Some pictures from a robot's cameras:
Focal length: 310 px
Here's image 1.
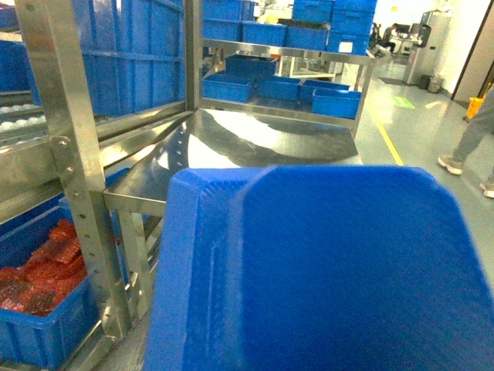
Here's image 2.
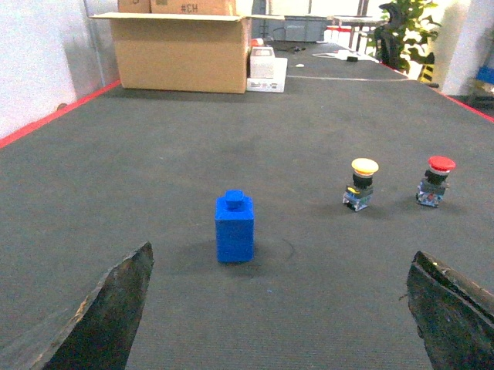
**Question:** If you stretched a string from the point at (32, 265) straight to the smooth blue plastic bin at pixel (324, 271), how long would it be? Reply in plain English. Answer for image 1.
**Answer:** roughly 110.9cm

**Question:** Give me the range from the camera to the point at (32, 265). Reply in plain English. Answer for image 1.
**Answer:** Looks like 91.9cm.

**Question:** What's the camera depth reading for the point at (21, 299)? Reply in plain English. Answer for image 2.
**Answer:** The camera is 35.2cm from the point at (21, 299).

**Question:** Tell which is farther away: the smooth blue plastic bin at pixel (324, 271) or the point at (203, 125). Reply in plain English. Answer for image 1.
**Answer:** It's the point at (203, 125).

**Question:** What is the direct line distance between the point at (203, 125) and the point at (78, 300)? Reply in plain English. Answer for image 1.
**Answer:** Around 59.3cm.

